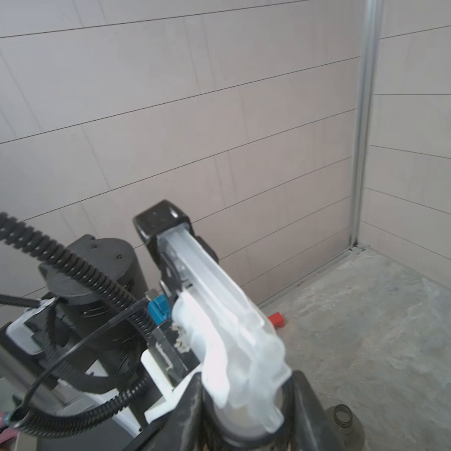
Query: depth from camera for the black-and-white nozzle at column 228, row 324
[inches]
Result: 3 inches
